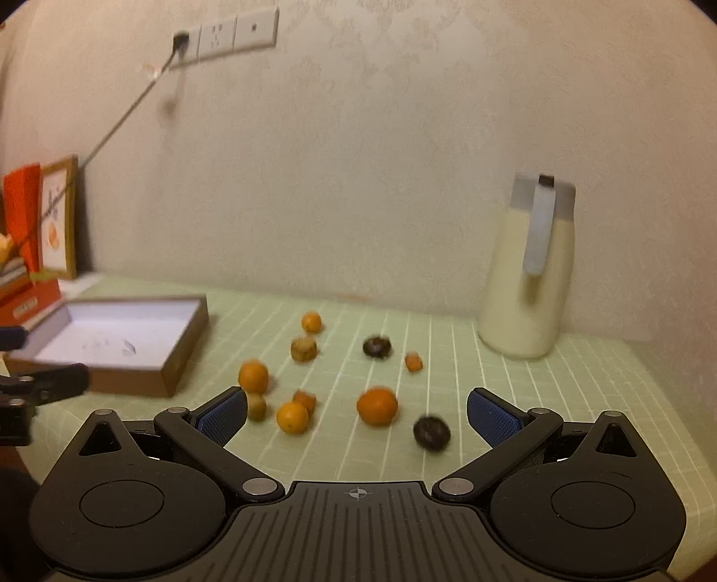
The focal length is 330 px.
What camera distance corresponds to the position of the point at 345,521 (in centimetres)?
4.9

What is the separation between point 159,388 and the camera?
336 mm

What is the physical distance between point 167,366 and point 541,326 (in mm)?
498

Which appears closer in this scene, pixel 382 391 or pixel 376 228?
pixel 382 391

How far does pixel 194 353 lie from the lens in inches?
17.32

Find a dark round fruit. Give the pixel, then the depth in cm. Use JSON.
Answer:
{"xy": [431, 432], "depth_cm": 30.5}

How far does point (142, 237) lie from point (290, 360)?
536mm

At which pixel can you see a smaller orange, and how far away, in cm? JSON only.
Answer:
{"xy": [292, 417], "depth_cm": 31.5}

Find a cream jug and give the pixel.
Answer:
(526, 278)

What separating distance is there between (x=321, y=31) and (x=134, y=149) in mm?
493

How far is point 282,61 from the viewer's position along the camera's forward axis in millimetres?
470

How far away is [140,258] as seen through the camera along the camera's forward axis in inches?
27.29

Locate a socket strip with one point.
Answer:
[224, 34]

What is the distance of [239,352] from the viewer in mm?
455

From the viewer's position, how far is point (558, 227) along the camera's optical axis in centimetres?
38.0

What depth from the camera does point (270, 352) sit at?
1.507 feet

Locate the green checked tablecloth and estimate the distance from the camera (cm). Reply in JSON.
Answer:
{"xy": [581, 380], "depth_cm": 41.6}

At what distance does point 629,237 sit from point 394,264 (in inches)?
18.52

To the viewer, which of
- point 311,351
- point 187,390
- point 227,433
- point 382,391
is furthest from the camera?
point 311,351

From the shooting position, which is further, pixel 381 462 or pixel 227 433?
pixel 381 462

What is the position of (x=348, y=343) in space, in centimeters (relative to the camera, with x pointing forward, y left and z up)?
(49.3, 1.4, -5.1)

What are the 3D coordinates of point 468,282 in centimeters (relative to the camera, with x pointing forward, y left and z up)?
(57.9, -19.7, 4.7)
